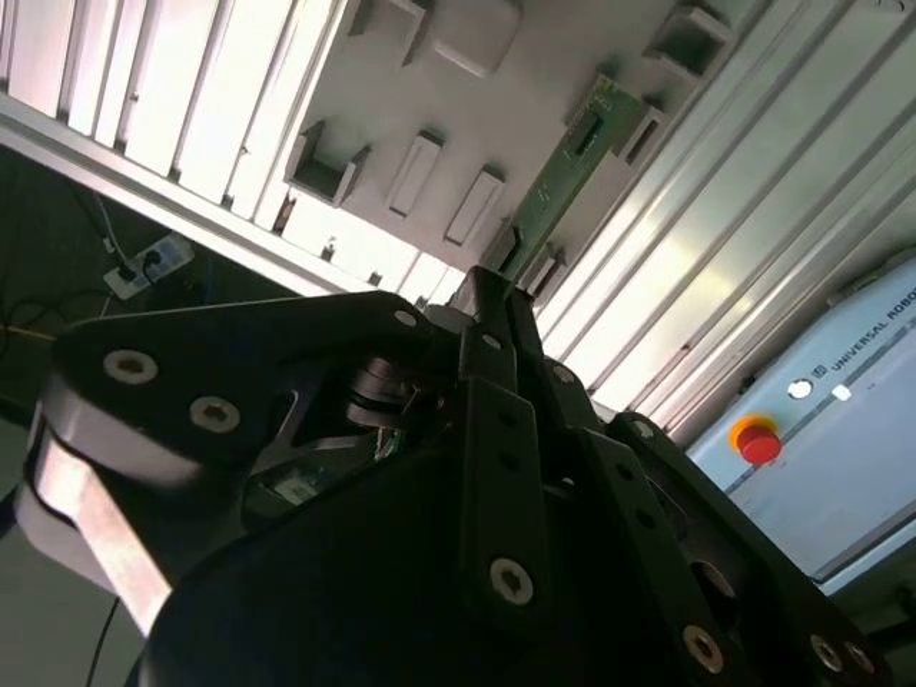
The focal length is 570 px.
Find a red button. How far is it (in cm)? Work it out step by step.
Position in the image: (759, 442)
Endpoints: (743, 430), (773, 460)
Span in pixels = √((773 - 743)² + (460 - 430)²) = 42 px
Actual span ≈ 3.1 cm
Distance from the camera = focal length × actual span / span in pixels = 570 × 3.1 / 42 = 42.1 cm
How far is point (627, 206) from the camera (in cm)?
39.2
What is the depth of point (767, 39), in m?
0.335
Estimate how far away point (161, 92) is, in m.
0.371
